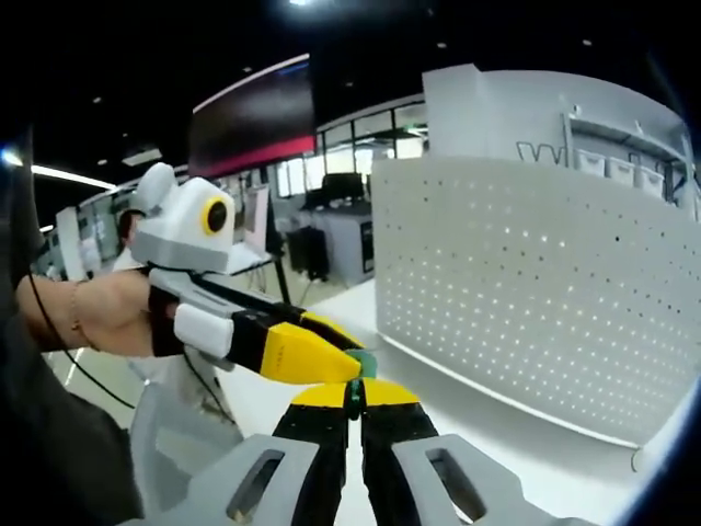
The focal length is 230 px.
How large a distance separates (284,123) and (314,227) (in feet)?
7.396

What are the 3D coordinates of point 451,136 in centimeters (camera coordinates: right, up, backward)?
(110.9, 154.1, -216.6)

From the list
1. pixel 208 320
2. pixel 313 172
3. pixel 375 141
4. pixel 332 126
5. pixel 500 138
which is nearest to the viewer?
pixel 208 320

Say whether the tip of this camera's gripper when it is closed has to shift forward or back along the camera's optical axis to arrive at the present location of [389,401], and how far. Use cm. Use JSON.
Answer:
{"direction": "back", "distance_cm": 4.6}

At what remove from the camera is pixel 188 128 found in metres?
0.625

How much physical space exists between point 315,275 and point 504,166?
2.609 meters

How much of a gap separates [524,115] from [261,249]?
2.806m

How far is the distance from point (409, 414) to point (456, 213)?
28.9 cm

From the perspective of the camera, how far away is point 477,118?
190.4 centimetres

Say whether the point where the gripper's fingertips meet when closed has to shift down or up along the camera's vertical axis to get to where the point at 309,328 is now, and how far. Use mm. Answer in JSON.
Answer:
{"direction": "up", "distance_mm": 20}

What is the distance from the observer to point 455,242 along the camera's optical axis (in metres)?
0.313

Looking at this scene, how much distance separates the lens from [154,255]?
0.104 m

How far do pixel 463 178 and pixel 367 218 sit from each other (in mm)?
2098

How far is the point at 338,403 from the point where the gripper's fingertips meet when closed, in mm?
50

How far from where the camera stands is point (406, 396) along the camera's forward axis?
8.6cm

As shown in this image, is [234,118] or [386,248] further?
[234,118]

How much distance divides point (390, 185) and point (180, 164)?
624.9 centimetres

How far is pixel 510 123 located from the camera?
171.3 cm

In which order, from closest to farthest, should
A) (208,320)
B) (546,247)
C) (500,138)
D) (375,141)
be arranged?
(208,320), (546,247), (500,138), (375,141)

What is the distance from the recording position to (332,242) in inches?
102.99

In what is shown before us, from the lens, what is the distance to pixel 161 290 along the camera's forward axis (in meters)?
0.100

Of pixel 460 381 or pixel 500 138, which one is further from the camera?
pixel 500 138

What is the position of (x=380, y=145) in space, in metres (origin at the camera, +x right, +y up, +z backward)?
(0.463, 2.261, -3.721)

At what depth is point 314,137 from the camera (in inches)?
21.69

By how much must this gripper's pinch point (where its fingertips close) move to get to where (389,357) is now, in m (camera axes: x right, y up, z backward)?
(0.060, -0.123, -0.324)

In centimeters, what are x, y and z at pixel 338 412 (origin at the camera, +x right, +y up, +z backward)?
(-0.6, -5.2, -7.4)

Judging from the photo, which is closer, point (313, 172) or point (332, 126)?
point (332, 126)
